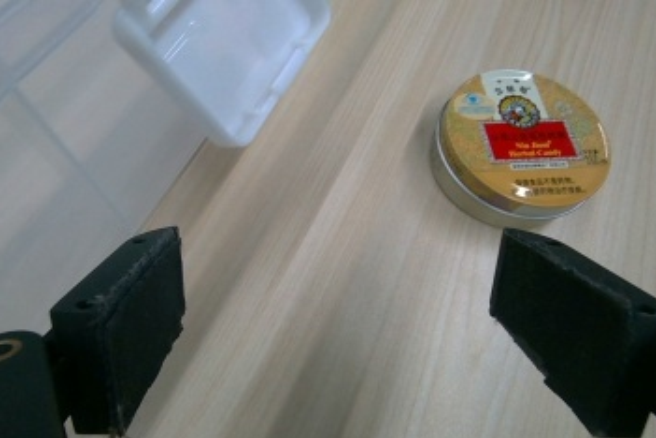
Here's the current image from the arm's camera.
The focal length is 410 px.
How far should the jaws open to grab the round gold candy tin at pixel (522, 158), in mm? 69 mm
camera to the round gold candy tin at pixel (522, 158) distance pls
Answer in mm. 164 mm
